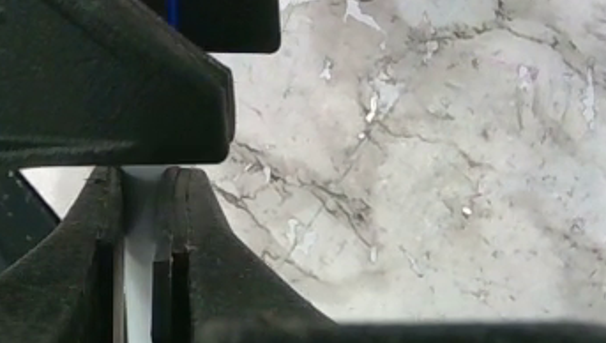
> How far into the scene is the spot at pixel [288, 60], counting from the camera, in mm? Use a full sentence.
Looking through the camera, the spot at pixel [288, 60] is about 317 millimetres away.
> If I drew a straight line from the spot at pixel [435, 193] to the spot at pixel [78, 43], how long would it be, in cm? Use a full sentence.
The Euclidean distance from the spot at pixel [435, 193] to the spot at pixel [78, 43] measures 21.1 centimetres.
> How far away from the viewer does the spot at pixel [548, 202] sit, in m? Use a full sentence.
Along the camera's viewing axis, the spot at pixel [548, 202] is 0.275 metres out.
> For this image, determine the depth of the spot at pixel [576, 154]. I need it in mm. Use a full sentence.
The z-distance from the camera to the spot at pixel [576, 154] is 270 millimetres.
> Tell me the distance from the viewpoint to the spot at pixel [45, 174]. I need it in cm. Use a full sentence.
The spot at pixel [45, 174] appears at a camera distance of 39.1 centimetres.
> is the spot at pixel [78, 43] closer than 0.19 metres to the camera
Yes.
